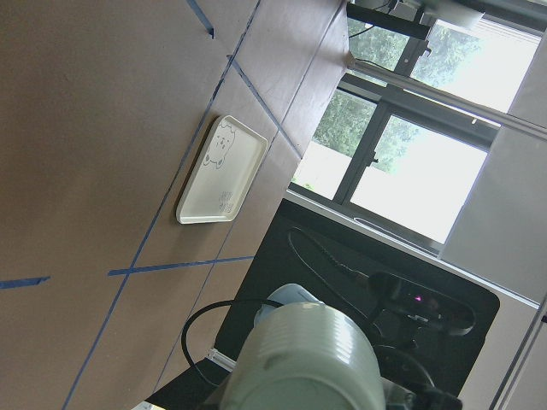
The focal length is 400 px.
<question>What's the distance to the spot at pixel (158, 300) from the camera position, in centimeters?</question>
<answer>about 83.1 cm</answer>
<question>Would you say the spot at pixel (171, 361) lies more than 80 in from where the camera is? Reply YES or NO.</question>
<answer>NO</answer>
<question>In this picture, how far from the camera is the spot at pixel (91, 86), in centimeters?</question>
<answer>about 42.5 cm</answer>
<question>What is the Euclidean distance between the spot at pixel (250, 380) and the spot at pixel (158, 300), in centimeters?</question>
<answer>about 72.8 cm</answer>
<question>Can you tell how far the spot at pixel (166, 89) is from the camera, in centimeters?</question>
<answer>about 54.5 cm</answer>
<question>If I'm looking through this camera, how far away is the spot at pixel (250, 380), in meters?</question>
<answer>about 0.153 m</answer>
